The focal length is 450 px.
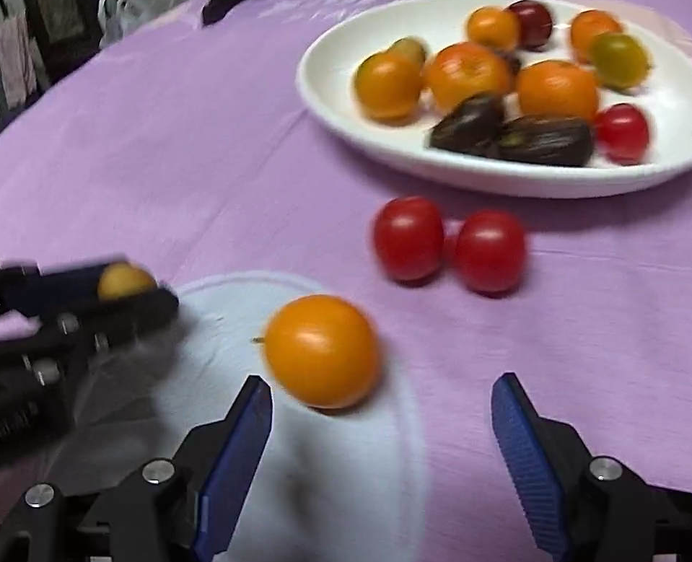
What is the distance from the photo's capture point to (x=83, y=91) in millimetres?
380

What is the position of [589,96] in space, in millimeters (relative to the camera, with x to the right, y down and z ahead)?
(114, -88, 174)

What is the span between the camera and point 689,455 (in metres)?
0.103

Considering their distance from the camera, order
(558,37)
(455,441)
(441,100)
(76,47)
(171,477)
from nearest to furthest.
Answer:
(171,477) < (455,441) < (441,100) < (558,37) < (76,47)

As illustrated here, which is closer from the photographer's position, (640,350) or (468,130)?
(640,350)

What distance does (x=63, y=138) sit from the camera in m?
0.325

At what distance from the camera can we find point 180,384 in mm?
160

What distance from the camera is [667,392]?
119mm

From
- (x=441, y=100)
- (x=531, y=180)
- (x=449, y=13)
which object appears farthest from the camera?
(x=449, y=13)

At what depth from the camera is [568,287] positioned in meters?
0.155

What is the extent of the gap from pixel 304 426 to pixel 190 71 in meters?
0.338

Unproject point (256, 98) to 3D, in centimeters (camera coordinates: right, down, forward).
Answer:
(-6.4, -12.6, 28.6)

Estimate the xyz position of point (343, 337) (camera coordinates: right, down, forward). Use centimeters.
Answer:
(-0.1, 1.7, 13.1)

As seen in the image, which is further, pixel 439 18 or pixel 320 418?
pixel 439 18

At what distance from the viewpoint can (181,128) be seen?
0.925 feet

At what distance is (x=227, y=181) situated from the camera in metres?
0.232

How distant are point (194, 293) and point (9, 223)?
0.214 meters

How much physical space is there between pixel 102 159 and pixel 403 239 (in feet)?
0.814

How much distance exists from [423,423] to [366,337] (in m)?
0.033

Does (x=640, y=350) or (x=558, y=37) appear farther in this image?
(x=558, y=37)

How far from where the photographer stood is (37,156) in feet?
1.043

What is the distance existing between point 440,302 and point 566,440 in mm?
85

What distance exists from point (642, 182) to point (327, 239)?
0.136m
